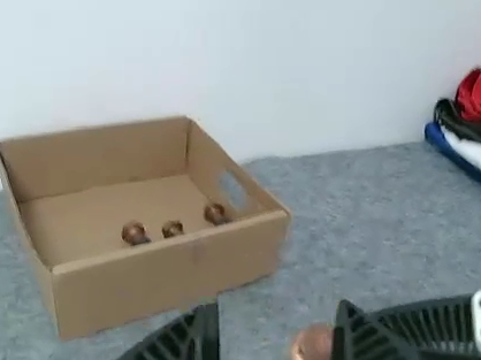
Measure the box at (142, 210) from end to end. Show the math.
Physical size: about 20.2 cm
Edges: (23, 243), (254, 180)
Size in the image = sqrt((254 - 23)^2 + (243 - 180)^2) = 239 px
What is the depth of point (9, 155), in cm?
46.8
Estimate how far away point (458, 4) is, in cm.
64.6
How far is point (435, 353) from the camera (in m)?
0.169
